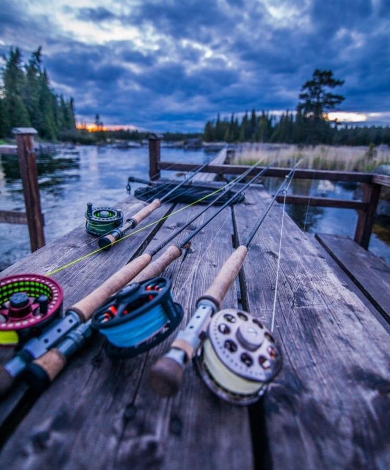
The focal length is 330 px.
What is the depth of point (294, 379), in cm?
39.8
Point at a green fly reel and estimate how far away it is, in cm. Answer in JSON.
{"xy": [102, 219], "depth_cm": 76.5}
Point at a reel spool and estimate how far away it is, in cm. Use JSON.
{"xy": [238, 357], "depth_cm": 34.8}
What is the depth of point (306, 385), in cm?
39.0
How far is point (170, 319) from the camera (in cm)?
38.4
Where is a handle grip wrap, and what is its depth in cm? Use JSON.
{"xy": [110, 287], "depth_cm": 45.7}
